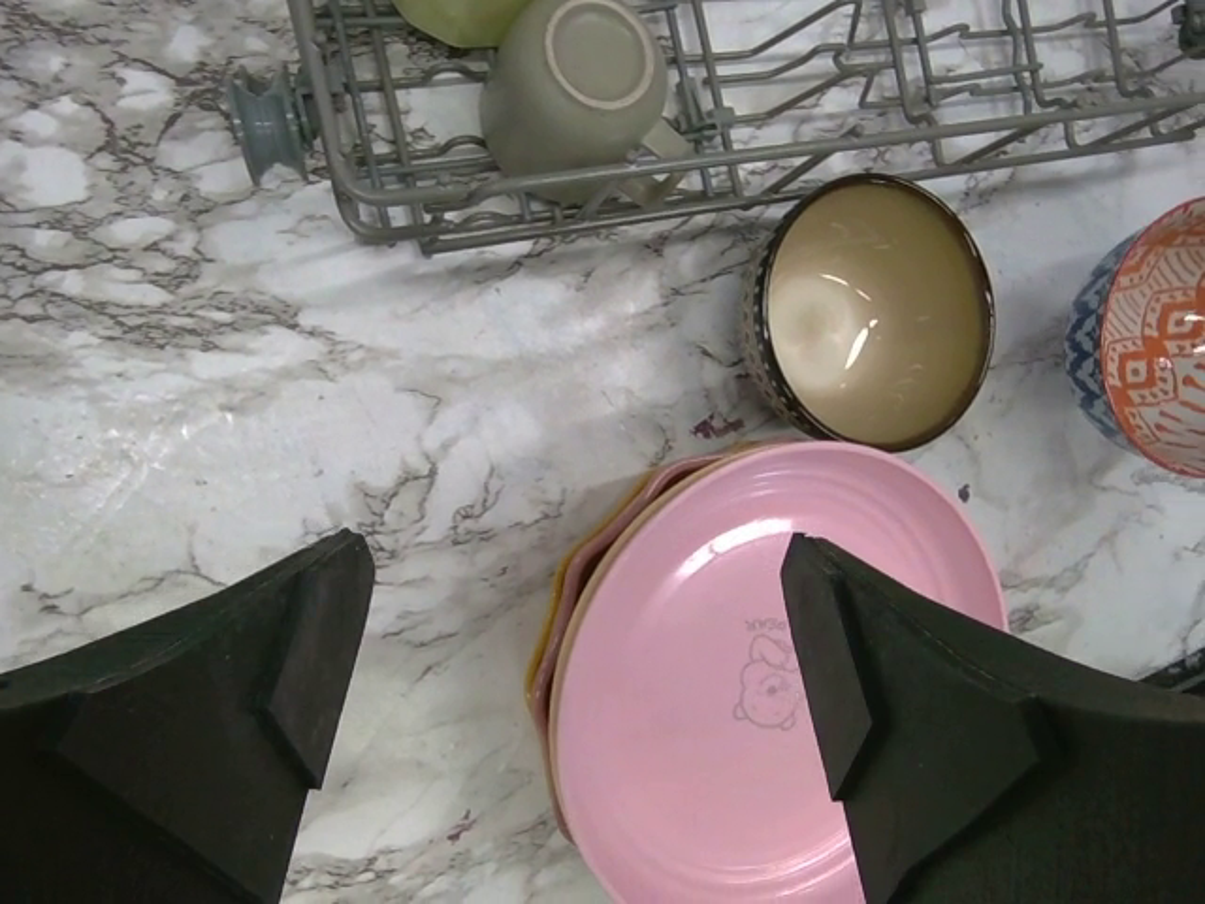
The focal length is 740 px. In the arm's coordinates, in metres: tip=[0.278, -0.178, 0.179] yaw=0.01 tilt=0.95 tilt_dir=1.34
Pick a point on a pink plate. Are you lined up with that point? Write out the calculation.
Pink plate: pixel (697, 801)
Going straight down, the gripper lands at: (467, 521)
Offset right in the image ≈ 0.084 m
Offset up in the image ≈ -0.110 m
Image right, in the arm's axes = (cos(yaw), sin(yaw)) = (cos(0.01), sin(0.01)) = (1.000, 0.010)
Image up, in the arm's axes = (-sin(yaw), cos(yaw)) = (-0.010, 1.000)
Move = offset right · image right + offset up · image up = 0.084 · (1.000, 0.010) + (-0.110) · (-0.010, 1.000) = (0.085, -0.109) m
Target = tip + move = (0.278, -0.178) + (0.085, -0.109) = (0.363, -0.287) m
Length of the move = √(0.085² + (-0.109)²) = 0.138 m
Lined up (within 0.02 m)? 0.138 ≥ 0.02, so no
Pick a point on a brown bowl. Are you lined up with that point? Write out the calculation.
Brown bowl: pixel (868, 309)
Going straight down, the gripper lands at: (467, 521)
Offset right in the image ≈ 0.183 m
Offset up in the image ≈ 0.096 m
Image right, in the arm's axes = (cos(yaw), sin(yaw)) = (cos(0.01), sin(0.01)) = (1.000, 0.010)
Image up, in the arm's axes = (-sin(yaw), cos(yaw)) = (-0.010, 1.000)
Move = offset right · image right + offset up · image up = 0.183 · (1.000, 0.010) + 0.096 · (-0.010, 1.000) = (0.182, 0.098) m
Target = tip + move = (0.278, -0.178) + (0.182, 0.098) = (0.460, -0.080) m
Length of the move = √(0.182² + 0.098²) = 0.207 m
Lined up (within 0.02 m)? 0.207 ≥ 0.02, so no
